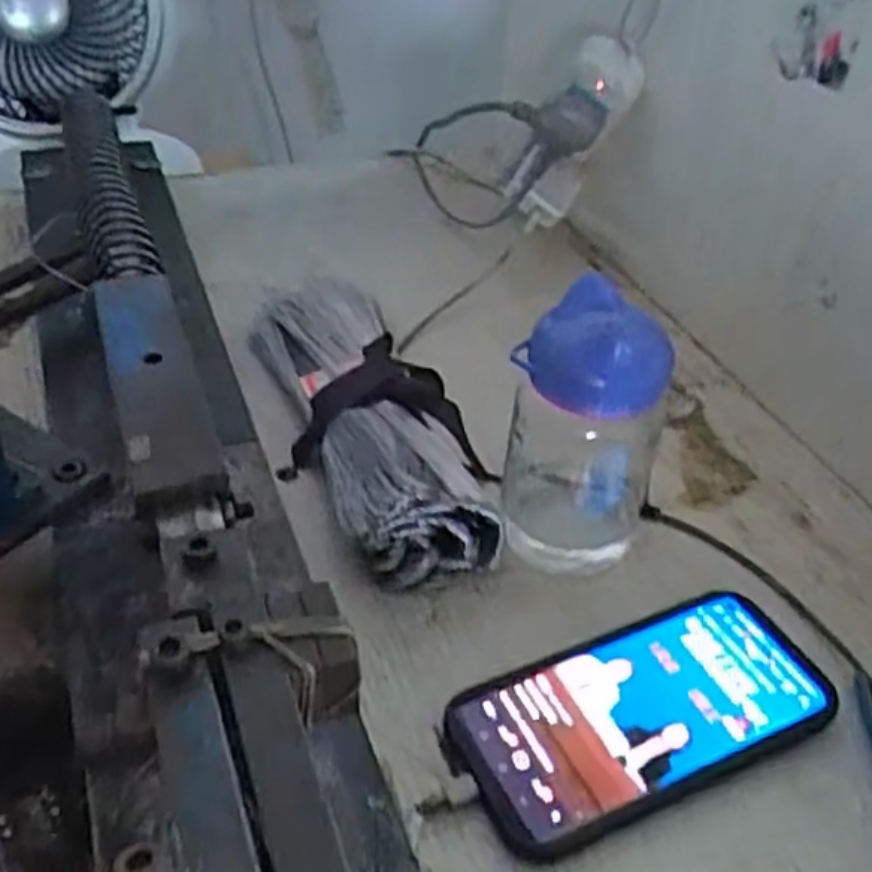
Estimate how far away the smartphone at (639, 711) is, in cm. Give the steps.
Edges: (479, 795), (795, 644)
Actual size across the line of sight ~ 15.3 cm
Apparent size = sqrt((795 - 479)**2 + (795 - 644)**2) = 350 px
Focal length ~ 920 px
Distance from the camera = focal length * actual size / apparent size = 920 * 15.3 / 350 = 40.2 cm
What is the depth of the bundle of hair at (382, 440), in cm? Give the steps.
Edges: (309, 282), (425, 586)
Actual size across the line of sight ~ 18.8 cm
Apparent size = sqrt((425 - 309)**2 + (586 - 282)**2) = 325 px
Distance from the camera = focal length * actual size / apparent size = 920 * 18.8 / 325 = 53.2 cm
